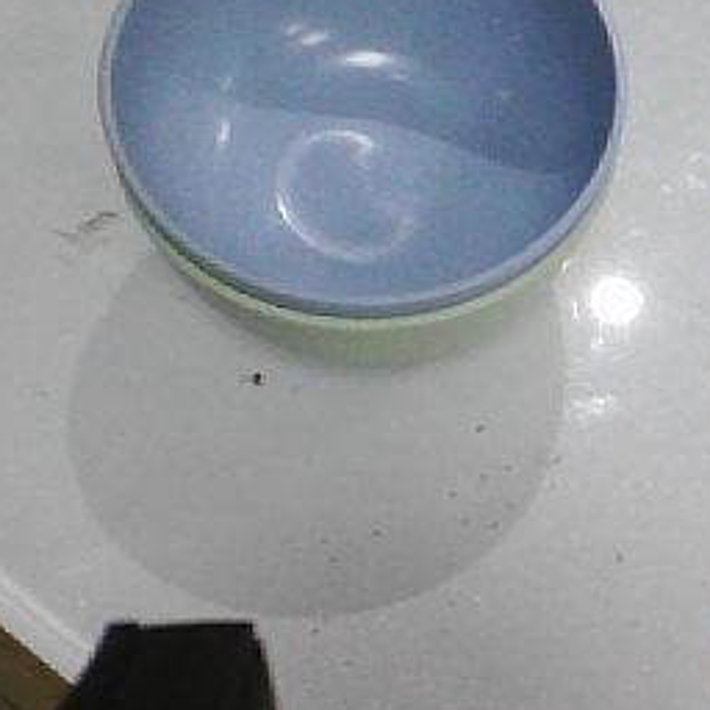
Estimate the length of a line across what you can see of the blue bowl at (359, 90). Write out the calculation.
True span ≈ 13.2 cm
Edges: (101, 98), (617, 98)
Apparent span = 617 - 101 = 516 px
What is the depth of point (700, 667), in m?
0.352
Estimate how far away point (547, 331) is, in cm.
40.0
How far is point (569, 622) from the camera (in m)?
0.356
